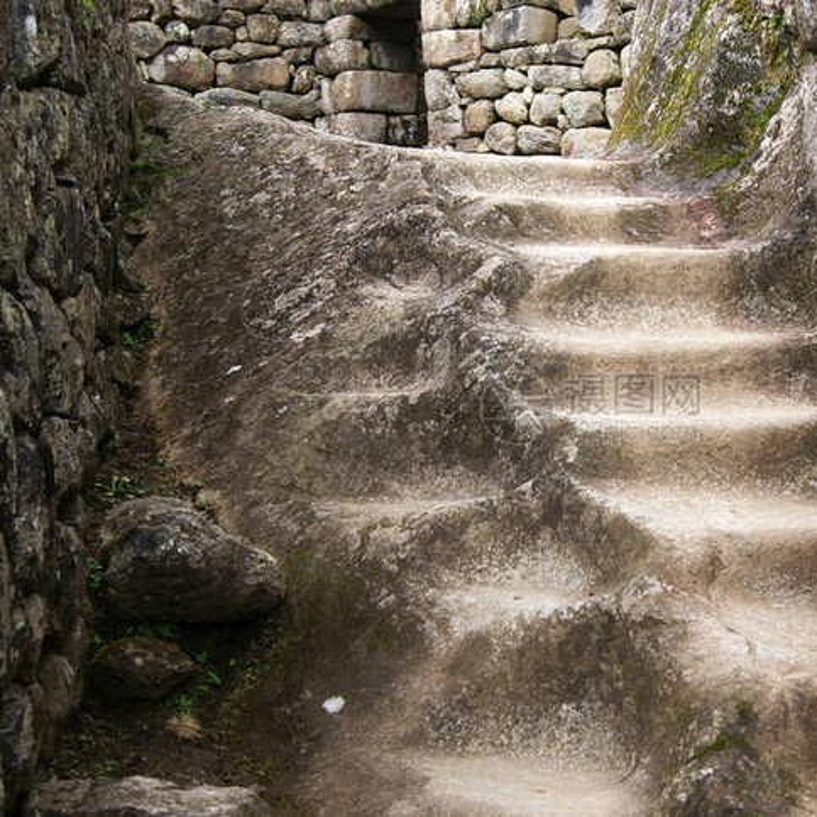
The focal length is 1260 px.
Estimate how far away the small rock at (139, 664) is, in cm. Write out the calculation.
Edge pixels: (91, 668), (199, 668)
Real span ≈ 29.8 cm
Apparent span = 199 - 91 = 108 px
Distance = focal length * real span / apparent span = 1260 * 29.8 / 108 = 347.7 cm
